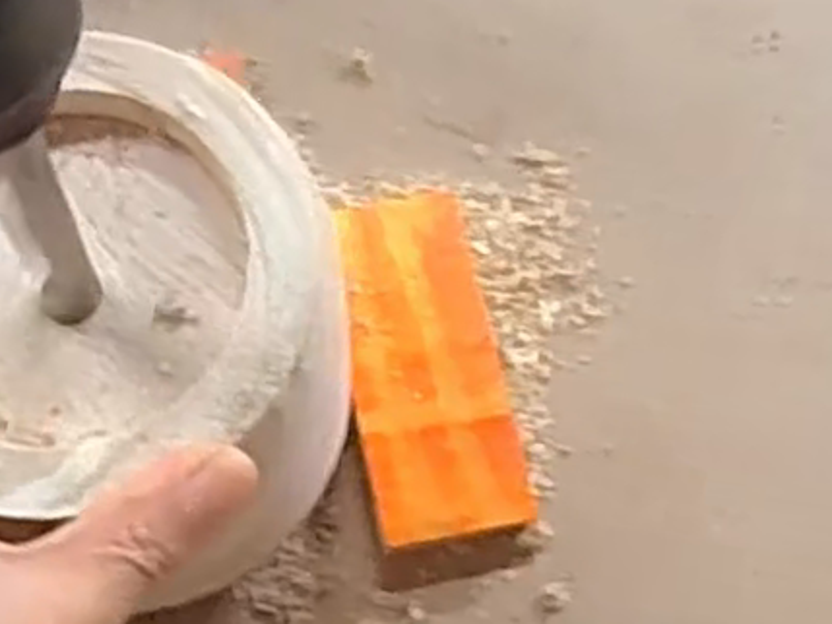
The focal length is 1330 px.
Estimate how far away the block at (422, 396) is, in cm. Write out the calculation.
Endpoints: (393, 198), (463, 555)
Physical size ≈ 11.7 cm
Apparent size = sqrt((463 - 393)^2 + (555 - 198)^2) = 364 px
Distance = focal length * physical size / apparent size = 1330 * 11.7 / 364 = 42.7 cm
